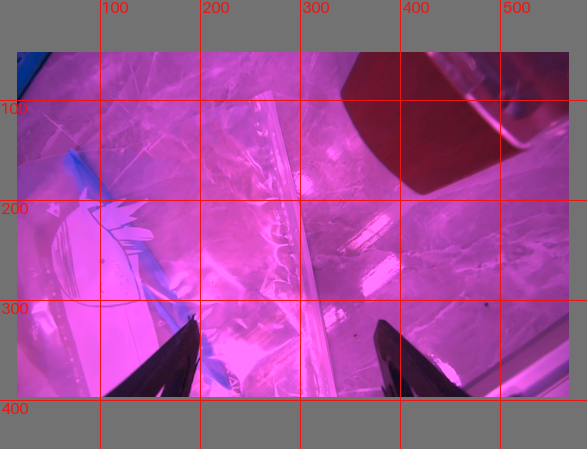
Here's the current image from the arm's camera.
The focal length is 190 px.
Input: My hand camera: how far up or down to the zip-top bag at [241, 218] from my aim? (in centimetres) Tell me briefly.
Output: Just 1.8 centimeters up.
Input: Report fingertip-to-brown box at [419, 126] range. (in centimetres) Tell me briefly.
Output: Something like 11.5 centimeters.
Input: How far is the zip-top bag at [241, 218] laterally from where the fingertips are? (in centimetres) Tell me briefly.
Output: Around 3.9 centimeters to the left.
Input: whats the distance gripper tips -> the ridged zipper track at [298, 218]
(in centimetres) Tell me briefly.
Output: Estimated at 7.7 centimeters.
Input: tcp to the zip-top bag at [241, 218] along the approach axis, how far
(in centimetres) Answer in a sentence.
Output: That'd be 8.0 centimeters.
